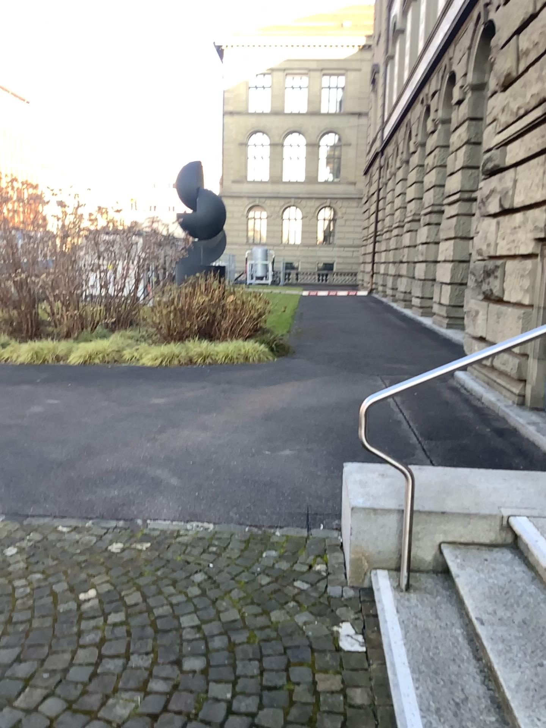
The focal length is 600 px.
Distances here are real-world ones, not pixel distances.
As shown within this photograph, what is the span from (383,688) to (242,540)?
4.66ft

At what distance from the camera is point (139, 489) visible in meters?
4.38

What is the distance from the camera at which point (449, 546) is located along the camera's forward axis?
2.94 m

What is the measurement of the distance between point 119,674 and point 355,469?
160 cm

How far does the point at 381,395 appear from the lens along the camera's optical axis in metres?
2.62

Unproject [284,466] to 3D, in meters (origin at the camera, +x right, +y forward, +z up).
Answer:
(0.10, 4.86, -0.89)

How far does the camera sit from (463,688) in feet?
7.12

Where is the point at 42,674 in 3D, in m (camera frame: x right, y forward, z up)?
(-0.90, 2.36, -1.25)

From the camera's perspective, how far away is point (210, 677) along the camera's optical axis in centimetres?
238

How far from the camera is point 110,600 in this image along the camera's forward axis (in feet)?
9.61

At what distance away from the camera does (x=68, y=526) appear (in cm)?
379

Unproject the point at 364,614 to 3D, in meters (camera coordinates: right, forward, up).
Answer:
(0.43, 2.83, -1.21)

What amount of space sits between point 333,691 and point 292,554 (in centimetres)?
113

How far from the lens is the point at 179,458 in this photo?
4973 millimetres

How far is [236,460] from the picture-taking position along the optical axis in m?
4.94

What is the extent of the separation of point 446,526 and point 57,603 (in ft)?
6.30

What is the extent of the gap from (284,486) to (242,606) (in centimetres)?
163
